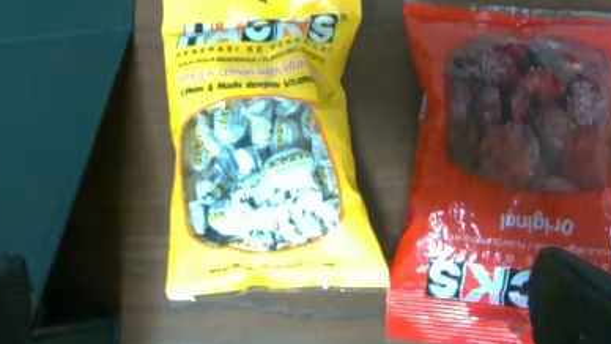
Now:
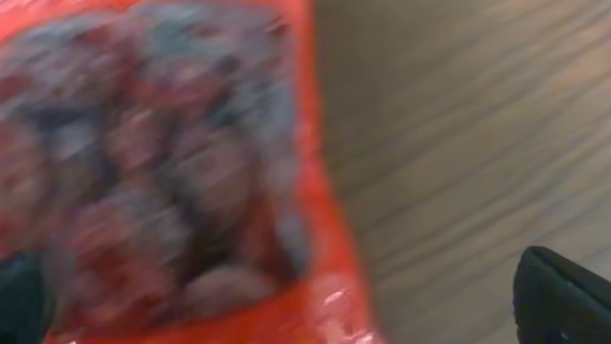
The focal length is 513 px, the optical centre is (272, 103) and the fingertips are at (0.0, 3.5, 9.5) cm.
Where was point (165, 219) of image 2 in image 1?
[533, 143]
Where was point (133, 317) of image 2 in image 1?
[512, 182]
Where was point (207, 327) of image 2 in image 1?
[545, 196]
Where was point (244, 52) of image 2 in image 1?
[587, 74]
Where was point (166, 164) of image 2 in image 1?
[536, 119]
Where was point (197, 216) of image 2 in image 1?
[548, 147]
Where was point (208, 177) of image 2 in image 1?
[556, 131]
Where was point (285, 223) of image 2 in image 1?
[590, 165]
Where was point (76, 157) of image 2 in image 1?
[493, 103]
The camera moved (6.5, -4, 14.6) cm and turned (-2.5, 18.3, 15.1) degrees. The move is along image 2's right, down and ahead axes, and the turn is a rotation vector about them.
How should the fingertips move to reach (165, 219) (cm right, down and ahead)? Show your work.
Match in image 1: (533, 143)
Lens distortion: small
Without the rotation = (533, 143) rotated by (2.5, -18.3, -15.1) degrees = (350, 76)
Shift in x = 350 - 165 = 185 px
Pixels from centre = 350 - 272 = 78 px
Depth = (focal length * move right - pixels from centre * move ahead) / shift = (513 * 6.5 - 78 * 14.6) / 185 = (3334.5 - 1138.8) / 185 = 2195.7 / 185 = 11.9 cm
Right of the camera = (x - centre x) * depth / focal length = (165 - 272) * 11.9 / 513 = -2.5 cm
Down from the camera = (y - centre y) * depth / focal length = (219 - 103) * 11.9 / 513 = 2.7 cm
From the fingertips = (right, down, depth) - fingertips = (-2.5, 2.7, 11.9) - (0.0, 3.5, 9.5) = (-2.5, -0.8, 2.4) cm
Between the fingers? no
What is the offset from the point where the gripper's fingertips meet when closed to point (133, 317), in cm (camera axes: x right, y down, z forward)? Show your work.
Match in image 1: (512, 182)
Lens distortion: small
Without the rotation = (512, 182) rotated by (2.5, -18.3, -15.1) degrees = (342, 114)
Shift in x = 342 - 133 = 209 px
Pixels from centre = 342 - 272 = 70 px
Depth = (focal length * move right - pixels from centre * move ahead) / shift = (513 * 6.5 - 70 * 14.6) / 209 = (3334.5 - 1022) / 209 = 2312.5 / 209 = 11.1 cm
Right of the camera = (x - centre x) * depth / focal length = (133 - 272) * 11.1 / 513 = -3.0 cm
Down from the camera = (y - centre y) * depth / focal length = (317 - 103) * 11.1 / 513 = 4.6 cm
From the fingertips = (right, down, depth) - fingertips = (-3.0, 4.6, 11.1) - (0.0, 3.5, 9.5) = (-3.0, 1.1, 1.6) cm
Between the fingers? maybe
